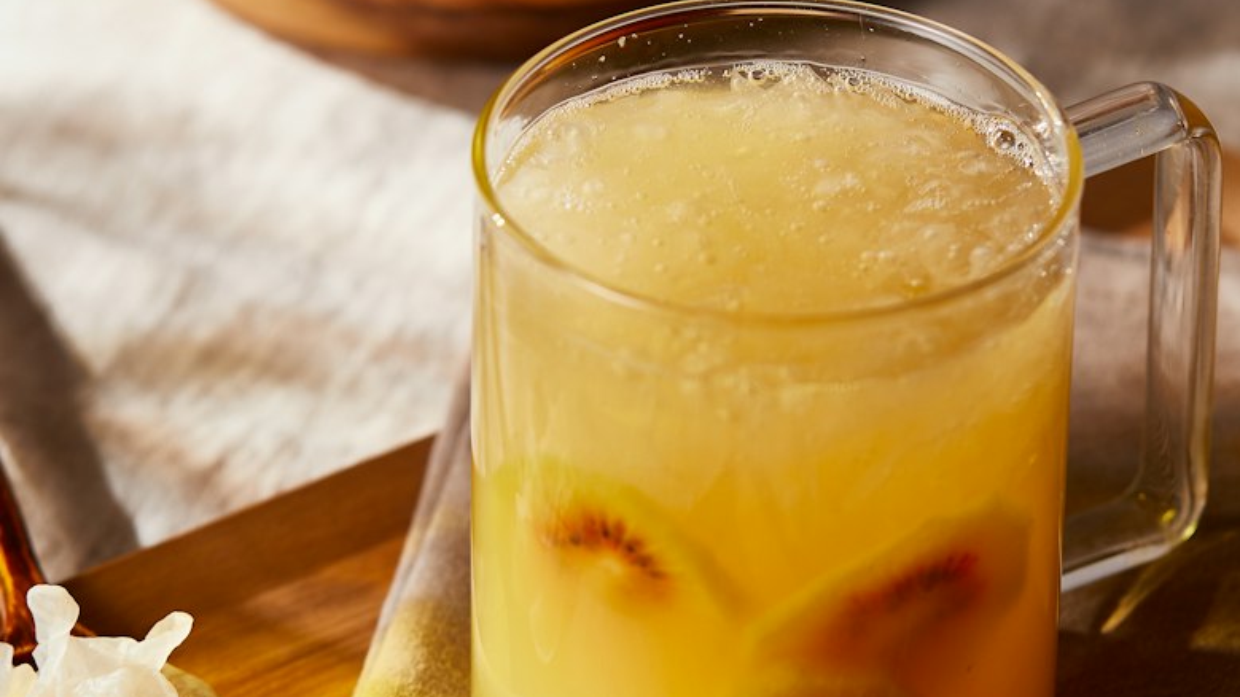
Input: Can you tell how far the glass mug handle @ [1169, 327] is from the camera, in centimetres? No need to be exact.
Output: About 59cm.
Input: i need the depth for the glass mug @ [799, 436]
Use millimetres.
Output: About 520mm.
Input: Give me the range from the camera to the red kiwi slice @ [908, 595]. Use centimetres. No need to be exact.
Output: About 54cm.
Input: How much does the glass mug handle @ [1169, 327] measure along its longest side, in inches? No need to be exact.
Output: About 3in.
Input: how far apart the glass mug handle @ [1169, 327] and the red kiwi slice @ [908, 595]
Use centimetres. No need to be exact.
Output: About 8cm.
